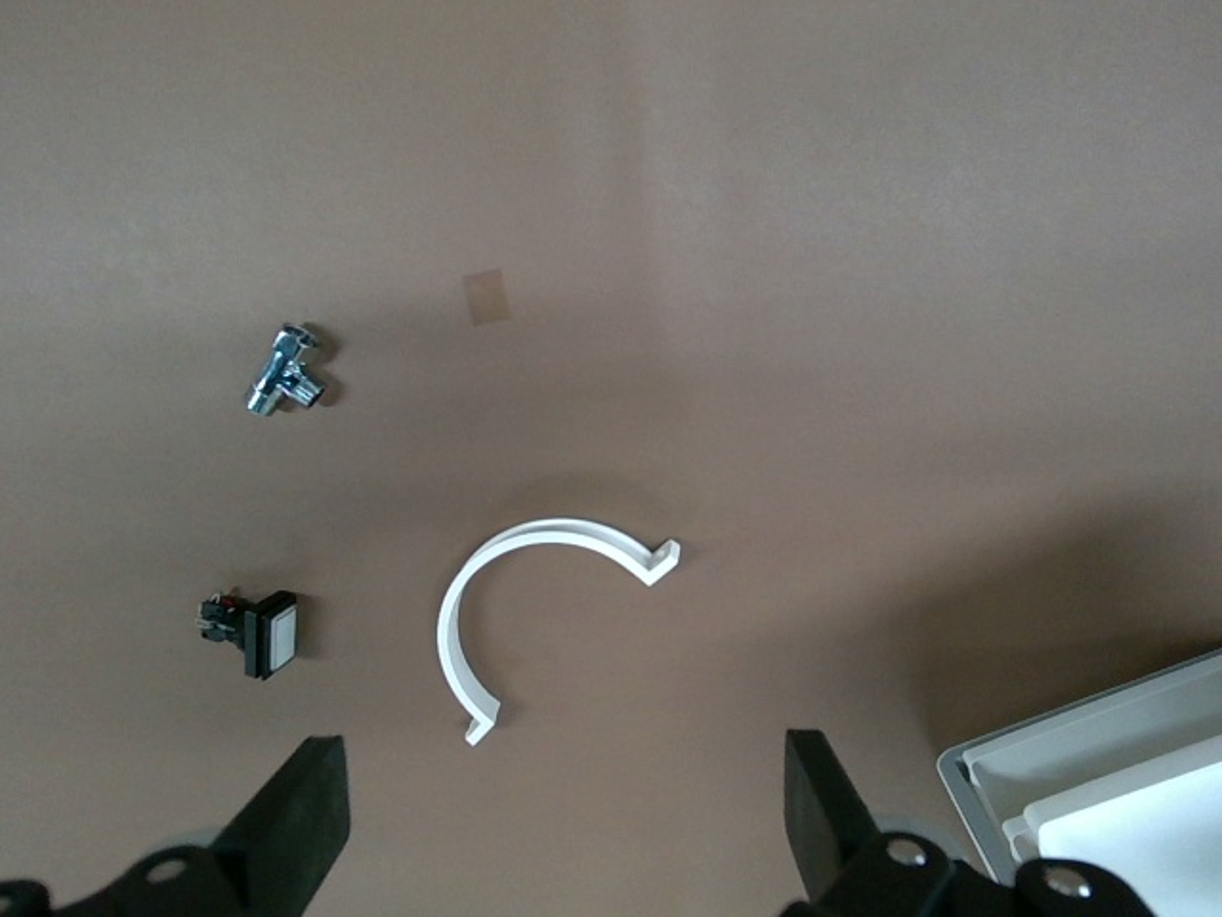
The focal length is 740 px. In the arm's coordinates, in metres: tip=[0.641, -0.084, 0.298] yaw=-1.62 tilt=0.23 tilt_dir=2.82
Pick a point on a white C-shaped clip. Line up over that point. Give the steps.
White C-shaped clip: pixel (472, 572)
Spot straight below the gripper: (629, 418)
Error right in the image ≈ -0.101 m
Error up in the image ≈ -0.096 m
Image right, in the arm's axes = (cos(yaw), sin(yaw)) = (cos(-1.62), sin(-1.62)) = (-0.049, -0.999)
Image up, in the arm's axes = (-sin(yaw), cos(yaw)) = (0.999, -0.049)
Move = error right * image right + error up * image up = -0.101 * (-0.049, -0.999) + (-0.096) * (0.999, -0.049) = (-0.091, 0.106) m
Target = tip + move = (0.641, -0.084) + (-0.091, 0.106) = (0.550, 0.022) m
Distance to move = sqrt((-0.091)^2 + 0.106^2) = 0.140 m
Lined up to begin with (within 0.02 m)? 0.140 >= 0.02, so no
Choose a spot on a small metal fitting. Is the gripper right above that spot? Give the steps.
Small metal fitting: pixel (287, 371)
Spot straight below the gripper: (629, 418)
Error right in the image ≈ -0.205 m
Error up in the image ≈ 0.034 m
Image right, in the arm's axes = (cos(yaw), sin(yaw)) = (cos(-1.62), sin(-1.62)) = (-0.049, -0.999)
Image up, in the arm's axes = (-sin(yaw), cos(yaw)) = (0.999, -0.049)
Move = error right * image right + error up * image up = -0.205 * (-0.049, -0.999) + 0.034 * (0.999, -0.049) = (0.044, 0.203) m
Target = tip + move = (0.641, -0.084) + (0.044, 0.203) = (0.685, 0.119) m
Distance to move = sqrt(0.044^2 + 0.203^2) = 0.208 m
Lined up (within 0.02 m)? 0.208 >= 0.02, so no
